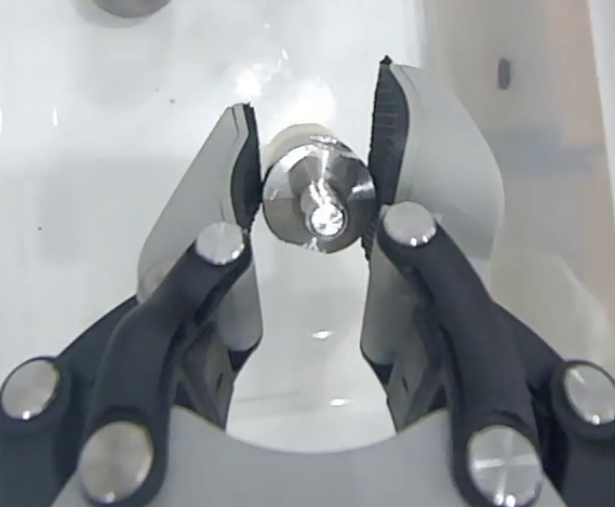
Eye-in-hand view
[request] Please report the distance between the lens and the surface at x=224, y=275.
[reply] Approximately 9 centimetres
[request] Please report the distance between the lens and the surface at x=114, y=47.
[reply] Approximately 18 centimetres
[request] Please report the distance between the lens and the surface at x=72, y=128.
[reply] Approximately 19 centimetres
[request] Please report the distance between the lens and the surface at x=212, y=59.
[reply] Approximately 19 centimetres
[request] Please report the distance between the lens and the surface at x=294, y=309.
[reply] Approximately 21 centimetres
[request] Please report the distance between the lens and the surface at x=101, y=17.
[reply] Approximately 18 centimetres
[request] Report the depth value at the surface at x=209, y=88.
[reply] Approximately 19 centimetres
